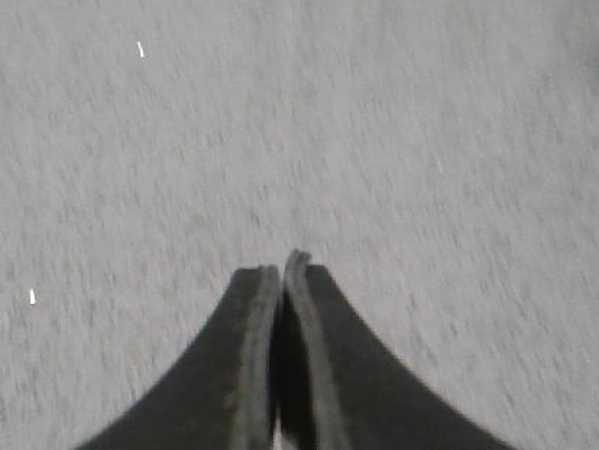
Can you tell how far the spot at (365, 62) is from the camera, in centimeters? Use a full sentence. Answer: The distance from the camera to the spot at (365, 62) is 44.3 centimetres.
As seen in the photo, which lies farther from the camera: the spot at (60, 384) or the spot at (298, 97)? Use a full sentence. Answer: Between the spot at (60, 384) and the spot at (298, 97), the one lying at greater depth is the spot at (298, 97).
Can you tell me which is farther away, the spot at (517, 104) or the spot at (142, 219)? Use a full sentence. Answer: When the spot at (517, 104) and the spot at (142, 219) are compared by camera distance, the farther is the spot at (517, 104).
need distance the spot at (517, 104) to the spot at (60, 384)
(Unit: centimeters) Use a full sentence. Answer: Going straight from the spot at (517, 104) to the spot at (60, 384) covers 29.0 centimetres.
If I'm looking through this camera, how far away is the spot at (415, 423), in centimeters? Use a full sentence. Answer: The spot at (415, 423) appears at a camera distance of 7.5 centimetres.
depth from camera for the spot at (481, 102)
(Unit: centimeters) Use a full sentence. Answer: From the viewpoint of this photo, the spot at (481, 102) is 41.9 centimetres away.
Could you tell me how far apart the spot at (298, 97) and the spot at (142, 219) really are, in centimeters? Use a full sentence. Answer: The direct distance between the spot at (298, 97) and the spot at (142, 219) works out to 12.6 centimetres.
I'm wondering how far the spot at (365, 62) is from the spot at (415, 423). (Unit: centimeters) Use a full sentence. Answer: The distance from the spot at (415, 423) to the spot at (365, 62) is 38.8 centimetres.
